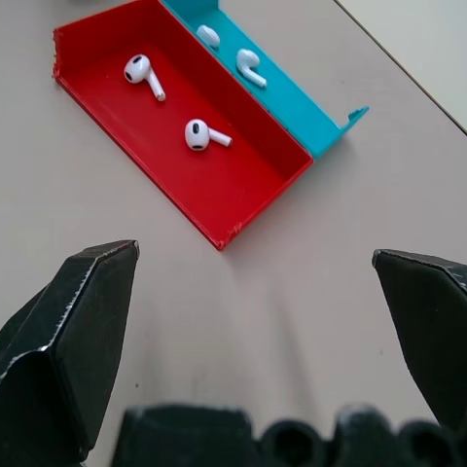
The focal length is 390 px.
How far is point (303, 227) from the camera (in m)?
0.254
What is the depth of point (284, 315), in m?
0.226
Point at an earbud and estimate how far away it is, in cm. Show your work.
Location: (247, 58)
Edges: (244, 49), (255, 84)
Apparent size = √((255 - 244)² + (84 - 49)²) = 37 px
Actual size ≈ 2.6 cm
Distance from the camera = focal length × actual size / apparent size = 390 × 2.6 / 37 = 27.4 cm
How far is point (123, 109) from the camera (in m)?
0.239
